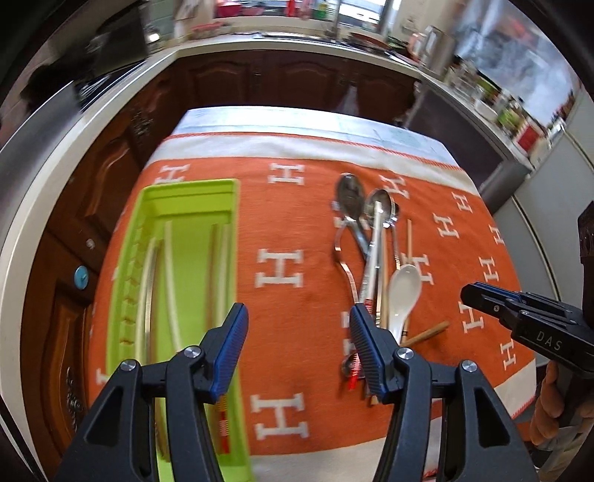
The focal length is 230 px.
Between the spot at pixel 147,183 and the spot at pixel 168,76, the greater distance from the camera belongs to the spot at pixel 168,76.
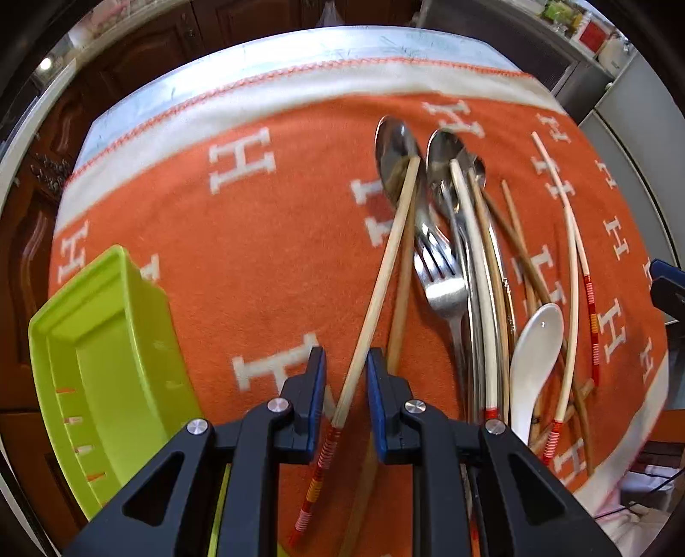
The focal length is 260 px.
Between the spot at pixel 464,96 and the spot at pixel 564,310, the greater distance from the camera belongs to the spot at pixel 464,96.
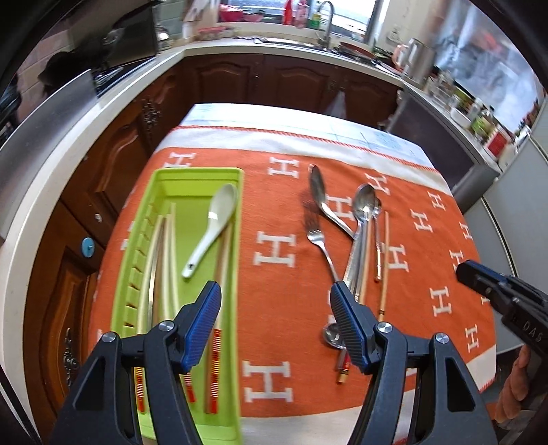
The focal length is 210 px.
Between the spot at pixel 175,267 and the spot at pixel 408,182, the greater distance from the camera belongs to the spot at pixel 408,182.
